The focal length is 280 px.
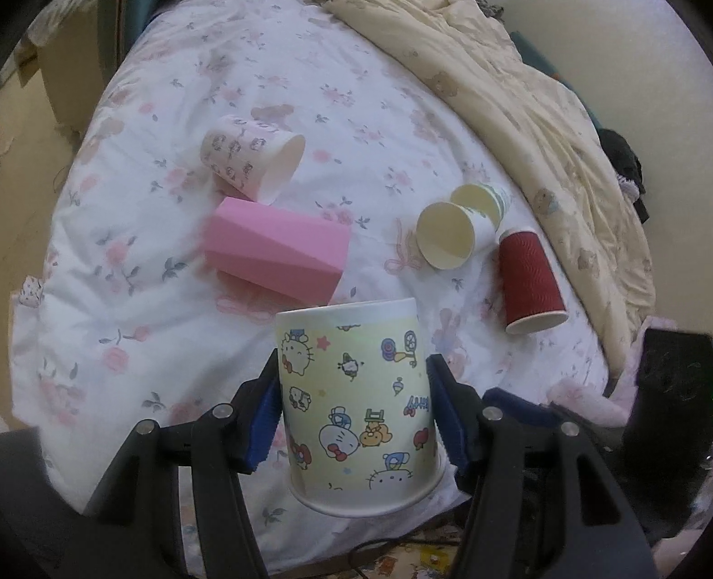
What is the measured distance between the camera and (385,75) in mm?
390

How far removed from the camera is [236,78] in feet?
0.820

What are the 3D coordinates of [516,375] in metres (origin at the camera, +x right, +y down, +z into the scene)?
(0.200, 0.108, 0.297)

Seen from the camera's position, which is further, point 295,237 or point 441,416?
point 295,237

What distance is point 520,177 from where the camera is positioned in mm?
410

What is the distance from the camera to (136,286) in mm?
162

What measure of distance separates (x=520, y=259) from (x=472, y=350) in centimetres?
13.0

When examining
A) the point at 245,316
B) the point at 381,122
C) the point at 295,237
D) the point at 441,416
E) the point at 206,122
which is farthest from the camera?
the point at 381,122

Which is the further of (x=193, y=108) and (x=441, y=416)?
(x=193, y=108)

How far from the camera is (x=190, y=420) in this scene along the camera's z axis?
6.00 inches

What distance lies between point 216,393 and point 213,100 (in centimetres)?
29.6

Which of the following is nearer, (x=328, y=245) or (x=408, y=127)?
(x=328, y=245)

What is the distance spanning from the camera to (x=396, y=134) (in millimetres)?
349

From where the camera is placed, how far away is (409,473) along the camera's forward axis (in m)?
0.078

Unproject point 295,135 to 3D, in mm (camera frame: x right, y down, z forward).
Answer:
(-47, -117, 186)

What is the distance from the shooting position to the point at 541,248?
0.306 meters

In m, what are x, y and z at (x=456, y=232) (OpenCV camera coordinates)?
(0.098, -0.056, 0.258)

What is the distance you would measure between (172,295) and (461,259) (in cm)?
25.7

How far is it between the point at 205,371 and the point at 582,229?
628 mm

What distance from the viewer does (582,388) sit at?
0.262 metres

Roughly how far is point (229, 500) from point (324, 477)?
41 mm

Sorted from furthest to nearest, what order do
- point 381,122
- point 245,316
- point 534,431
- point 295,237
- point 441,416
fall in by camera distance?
point 381,122, point 245,316, point 295,237, point 441,416, point 534,431

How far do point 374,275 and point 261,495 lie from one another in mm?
213
